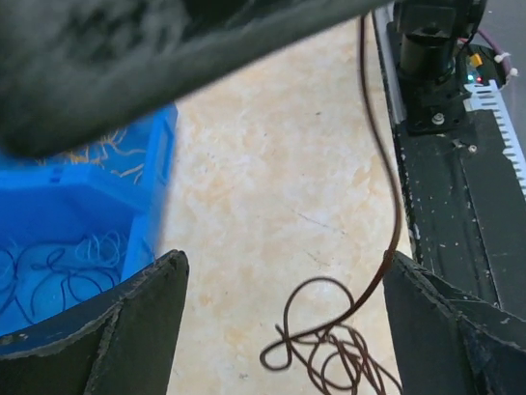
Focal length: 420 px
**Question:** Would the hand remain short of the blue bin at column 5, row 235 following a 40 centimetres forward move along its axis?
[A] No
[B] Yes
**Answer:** A

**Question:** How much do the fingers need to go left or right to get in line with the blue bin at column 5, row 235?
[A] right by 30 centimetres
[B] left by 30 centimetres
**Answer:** B

